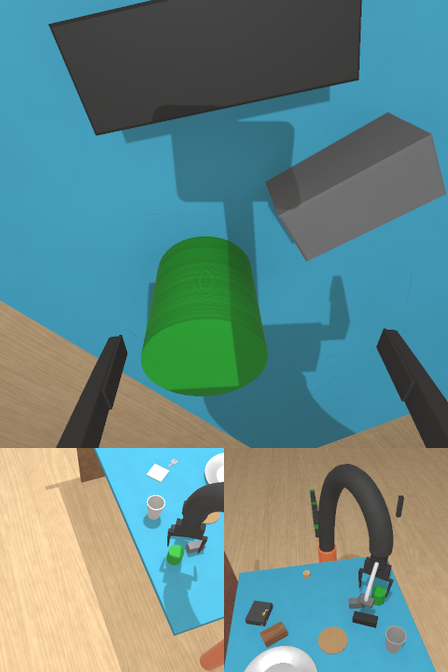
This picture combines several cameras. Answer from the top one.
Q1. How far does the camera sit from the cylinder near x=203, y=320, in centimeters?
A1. about 12 cm

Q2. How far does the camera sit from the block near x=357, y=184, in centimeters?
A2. about 12 cm

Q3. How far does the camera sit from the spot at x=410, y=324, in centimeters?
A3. about 22 cm

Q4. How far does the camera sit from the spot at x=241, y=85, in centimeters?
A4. about 10 cm

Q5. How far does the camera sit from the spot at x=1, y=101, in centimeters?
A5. about 13 cm

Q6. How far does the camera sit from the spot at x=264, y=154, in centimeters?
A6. about 15 cm

